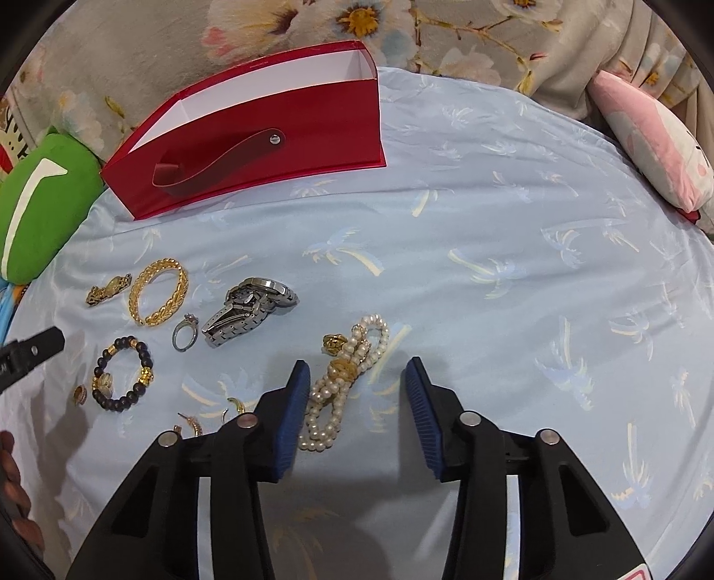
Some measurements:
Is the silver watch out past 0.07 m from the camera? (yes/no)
yes
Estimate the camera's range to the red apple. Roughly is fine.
no red apple visible
